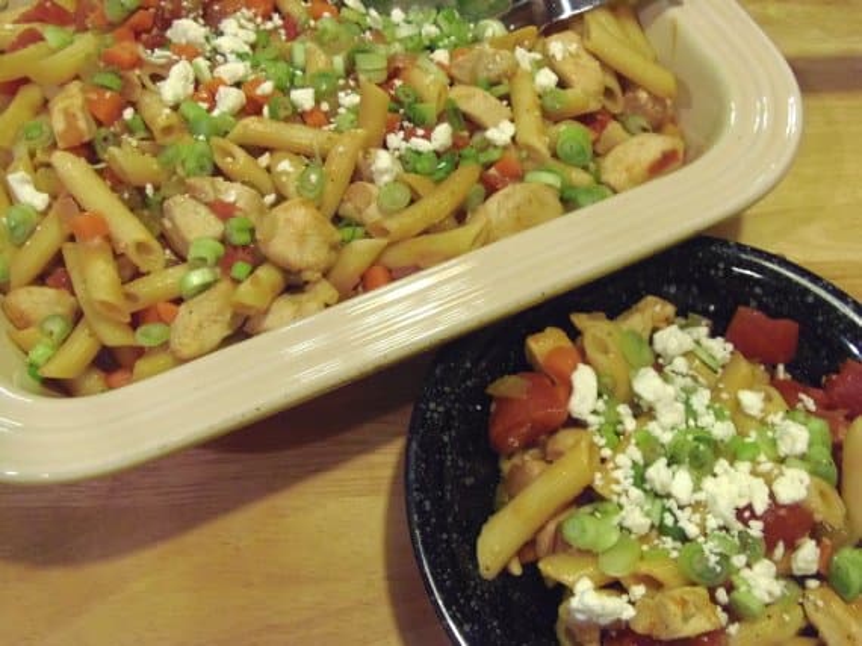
how big is the diced tomato near (528, 413) lengthwise
Round it.
Answer: 3 cm
Would a ruler show the sliced green onion near (592, 527) as wider than 3 cm?
Answer: no
Give me a length estimate for the penne noodle near (109, 211). Round it.
Answer: 5 cm
